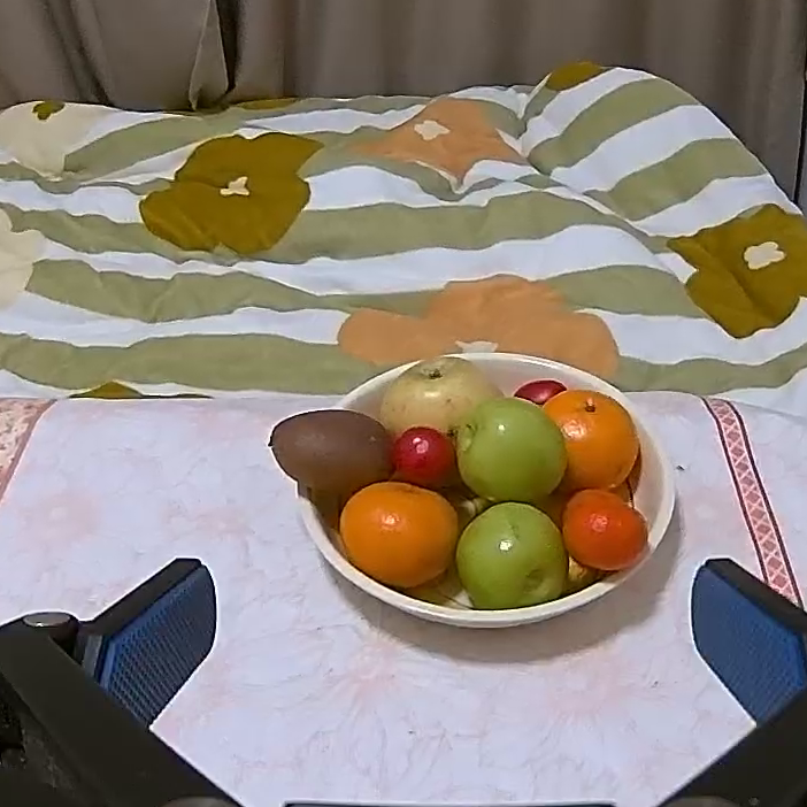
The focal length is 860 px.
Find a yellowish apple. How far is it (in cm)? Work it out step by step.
Position in the image: (438, 392)
Opposite edges: (390, 433), (474, 366)
Span in pixels = √((474 - 390)² + (433 - 366)²) = 107 px
Physical span ≈ 5.8 cm
Distance = focal length × physical span / span in pixels = 860 × 5.8 / 107 = 46.6 cm
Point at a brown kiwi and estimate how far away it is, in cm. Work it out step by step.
Position in the image: (335, 450)
Opposite edges: (292, 478), (376, 421)
Span in pixels = √((376 - 292)² + (478 - 421)²) = 102 px
Physical span ≈ 5.1 cm
Distance = focal length × physical span / span in pixels = 860 × 5.1 / 102 = 43.0 cm
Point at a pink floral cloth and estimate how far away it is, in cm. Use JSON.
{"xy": [252, 651], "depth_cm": 40.0}
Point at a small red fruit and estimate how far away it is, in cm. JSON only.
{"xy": [424, 458], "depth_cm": 42.1}
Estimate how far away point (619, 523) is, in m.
0.383
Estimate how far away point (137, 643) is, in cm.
10.2
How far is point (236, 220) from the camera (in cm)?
107.6
